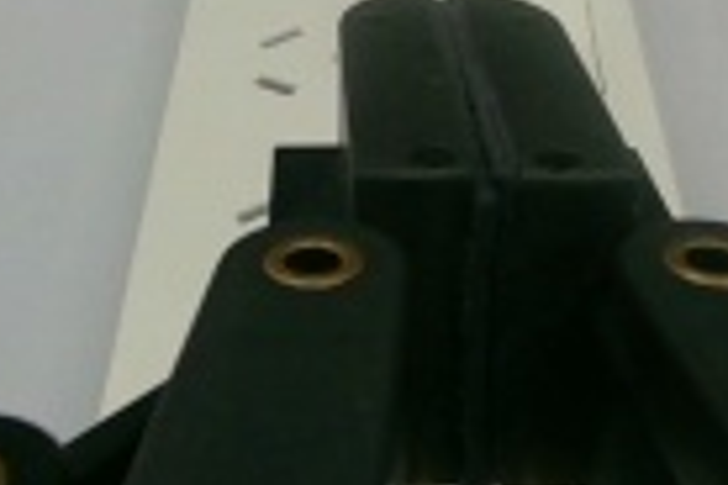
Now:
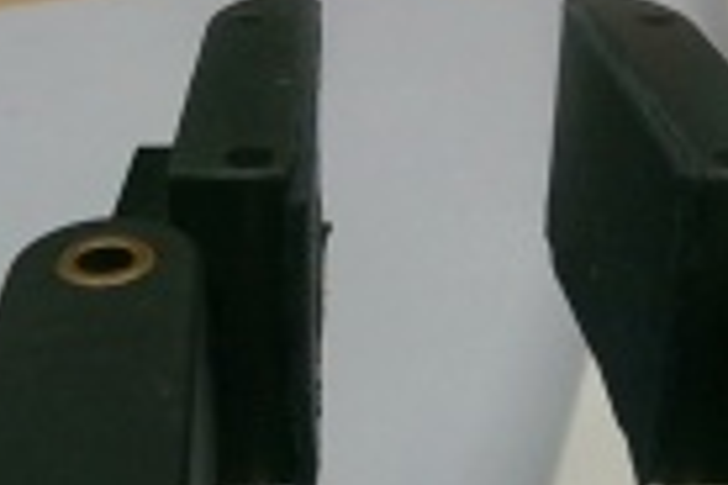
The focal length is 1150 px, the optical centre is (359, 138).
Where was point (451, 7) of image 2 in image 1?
out of view
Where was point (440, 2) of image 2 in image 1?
out of view
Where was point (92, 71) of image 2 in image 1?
out of view
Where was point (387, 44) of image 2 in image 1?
out of view
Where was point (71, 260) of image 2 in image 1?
on the gripper
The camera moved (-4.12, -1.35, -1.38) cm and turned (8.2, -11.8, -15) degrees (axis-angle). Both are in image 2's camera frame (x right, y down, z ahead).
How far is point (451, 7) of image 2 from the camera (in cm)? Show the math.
Same point in image 1: out of view, so can't triangulate
Estimated depth ≈ 39.5 cm
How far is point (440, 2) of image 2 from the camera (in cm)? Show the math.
Same point in image 1: out of view, so can't triangulate
Estimated depth ≈ 39.7 cm
